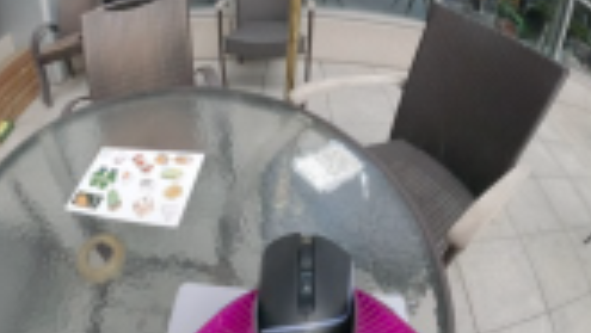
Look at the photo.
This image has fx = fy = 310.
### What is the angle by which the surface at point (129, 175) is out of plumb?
90°

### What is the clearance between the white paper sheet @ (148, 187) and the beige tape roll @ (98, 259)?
3.2 cm

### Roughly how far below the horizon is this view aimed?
42°

